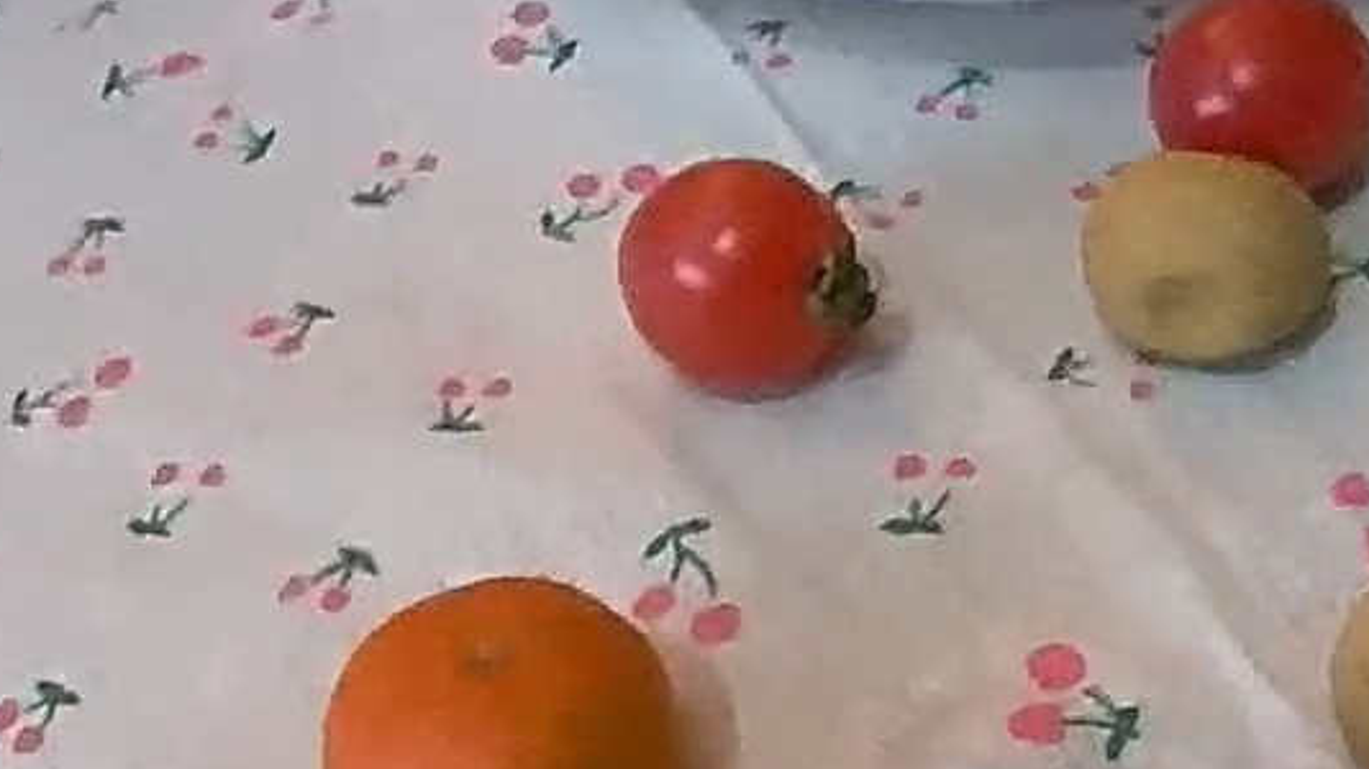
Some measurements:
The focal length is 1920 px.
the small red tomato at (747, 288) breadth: 0.03 meters
